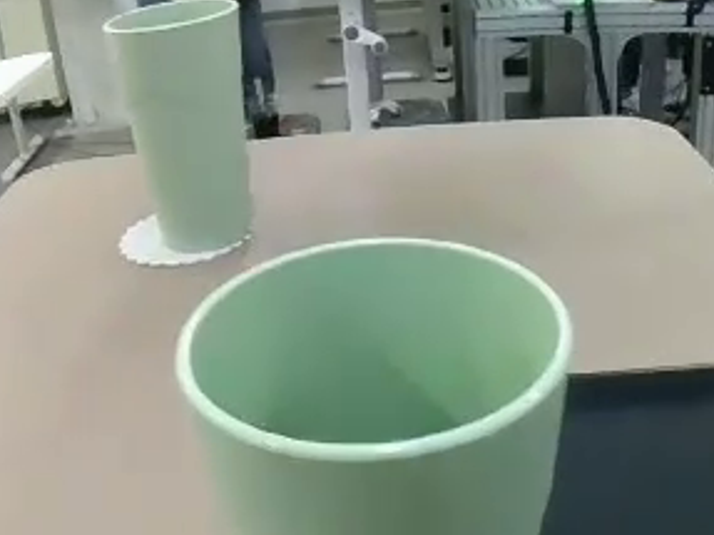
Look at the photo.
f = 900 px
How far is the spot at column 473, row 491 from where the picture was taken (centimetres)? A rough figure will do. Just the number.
17
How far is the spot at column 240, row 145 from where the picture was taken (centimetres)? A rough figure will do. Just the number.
59
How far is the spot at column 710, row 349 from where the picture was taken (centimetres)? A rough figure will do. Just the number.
45
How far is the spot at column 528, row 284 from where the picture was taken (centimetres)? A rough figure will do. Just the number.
21
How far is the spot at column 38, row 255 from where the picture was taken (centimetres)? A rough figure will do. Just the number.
63
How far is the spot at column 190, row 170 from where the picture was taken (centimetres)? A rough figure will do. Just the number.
57
